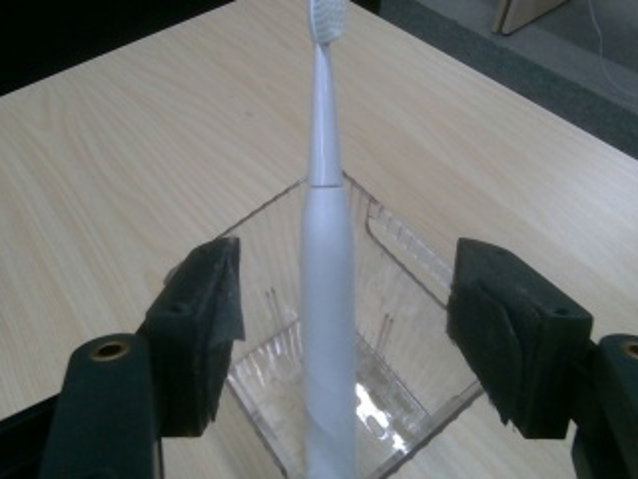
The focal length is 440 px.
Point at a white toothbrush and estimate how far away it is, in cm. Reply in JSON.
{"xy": [325, 222], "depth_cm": 18.0}
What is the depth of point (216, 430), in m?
0.240
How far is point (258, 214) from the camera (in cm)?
18.5
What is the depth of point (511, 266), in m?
0.082
